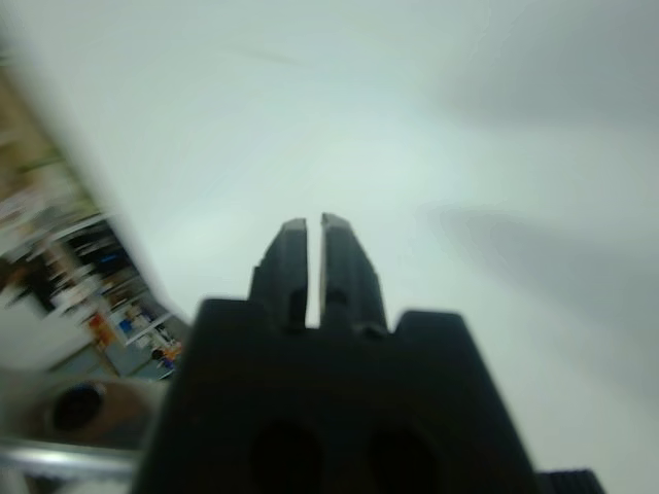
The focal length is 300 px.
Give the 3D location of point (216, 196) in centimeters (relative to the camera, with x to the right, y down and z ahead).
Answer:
(-8.7, -4.7, 27.0)

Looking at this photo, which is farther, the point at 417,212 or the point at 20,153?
the point at 20,153

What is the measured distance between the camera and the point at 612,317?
13.3cm

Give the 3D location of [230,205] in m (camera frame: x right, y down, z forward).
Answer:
(-0.074, -0.039, 0.268)

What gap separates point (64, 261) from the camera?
2784 millimetres

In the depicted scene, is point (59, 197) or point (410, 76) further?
point (59, 197)

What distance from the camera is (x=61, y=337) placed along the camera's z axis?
3249 mm

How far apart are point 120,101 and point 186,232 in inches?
5.84

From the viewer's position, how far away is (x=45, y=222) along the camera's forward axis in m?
2.102

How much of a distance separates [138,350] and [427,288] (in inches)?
154.59

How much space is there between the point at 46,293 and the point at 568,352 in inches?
148.72

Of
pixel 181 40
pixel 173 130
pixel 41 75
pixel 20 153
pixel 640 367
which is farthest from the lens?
pixel 20 153

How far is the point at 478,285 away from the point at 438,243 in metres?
0.032

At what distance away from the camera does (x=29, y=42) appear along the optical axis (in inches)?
11.17

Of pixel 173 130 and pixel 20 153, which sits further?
pixel 20 153

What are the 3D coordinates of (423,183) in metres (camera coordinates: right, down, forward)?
(0.053, -0.032, 0.147)

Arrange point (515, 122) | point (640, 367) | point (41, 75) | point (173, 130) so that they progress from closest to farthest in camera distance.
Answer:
point (515, 122), point (640, 367), point (173, 130), point (41, 75)

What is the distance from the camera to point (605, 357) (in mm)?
146

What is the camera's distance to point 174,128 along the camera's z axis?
0.239 meters

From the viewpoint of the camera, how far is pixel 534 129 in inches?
4.22

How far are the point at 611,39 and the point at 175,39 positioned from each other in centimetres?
20.0

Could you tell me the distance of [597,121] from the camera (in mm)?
95

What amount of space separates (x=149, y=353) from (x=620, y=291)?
13.129 ft
